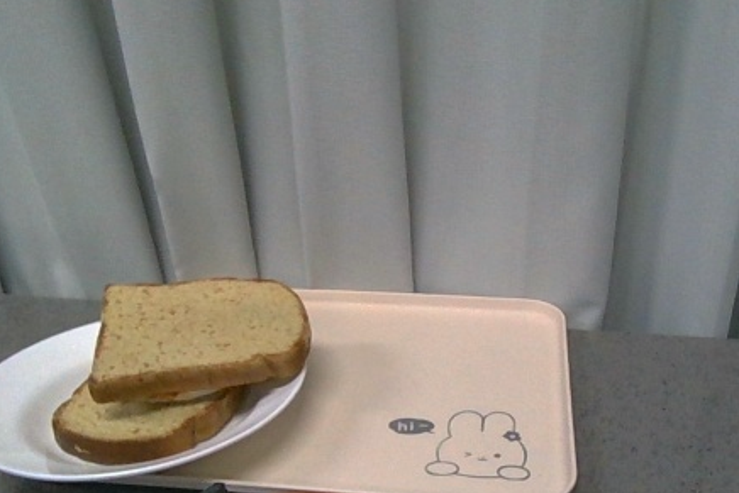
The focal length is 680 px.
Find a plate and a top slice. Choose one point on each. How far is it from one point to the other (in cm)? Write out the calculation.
Plate: pixel (2, 420), depth ≈ 45.3 cm
Top slice: pixel (209, 332), depth ≈ 45.9 cm
Gap across the image ≈ 15.1 cm
Depth gap = 45.9 − 45.3 = 0.6 cm
Straight-line distance = √(gap across the image² + depth gap²) = √(15.1² + 0.6²) = 15.1 cm
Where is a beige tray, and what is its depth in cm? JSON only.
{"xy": [434, 395], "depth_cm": 52.6}
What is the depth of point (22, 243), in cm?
64.9
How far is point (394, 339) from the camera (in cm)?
59.6
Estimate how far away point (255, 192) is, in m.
0.60
